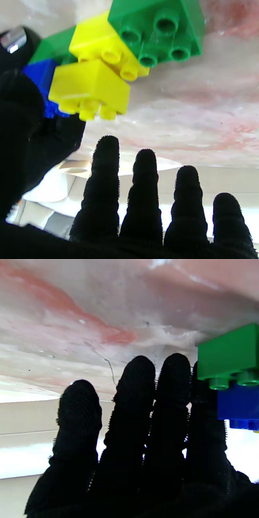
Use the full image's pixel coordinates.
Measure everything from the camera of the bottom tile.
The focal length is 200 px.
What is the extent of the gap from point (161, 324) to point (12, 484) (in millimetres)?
413

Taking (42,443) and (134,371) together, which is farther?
(42,443)

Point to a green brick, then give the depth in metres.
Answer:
(237,354), 0.077 metres

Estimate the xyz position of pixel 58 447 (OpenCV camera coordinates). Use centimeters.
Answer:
(-3.6, 3.0, 10.6)

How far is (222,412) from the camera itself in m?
0.094

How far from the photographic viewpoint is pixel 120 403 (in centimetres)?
10.1

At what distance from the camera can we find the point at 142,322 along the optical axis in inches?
3.51

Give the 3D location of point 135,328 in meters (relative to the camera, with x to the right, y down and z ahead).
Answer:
(0.003, -0.029, 0.095)

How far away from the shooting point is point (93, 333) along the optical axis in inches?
4.23

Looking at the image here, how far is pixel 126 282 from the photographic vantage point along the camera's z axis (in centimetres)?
6.5

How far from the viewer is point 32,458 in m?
0.392

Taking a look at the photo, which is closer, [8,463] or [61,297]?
[61,297]

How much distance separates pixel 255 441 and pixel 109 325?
0.609m

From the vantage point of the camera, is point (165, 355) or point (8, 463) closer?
point (165, 355)

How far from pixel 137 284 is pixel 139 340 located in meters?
0.041

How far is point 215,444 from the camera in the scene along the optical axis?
0.097 metres

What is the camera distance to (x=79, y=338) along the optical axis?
0.117 metres

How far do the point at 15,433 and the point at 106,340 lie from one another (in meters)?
0.363

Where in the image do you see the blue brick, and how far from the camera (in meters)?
(250, 406), 0.083 meters
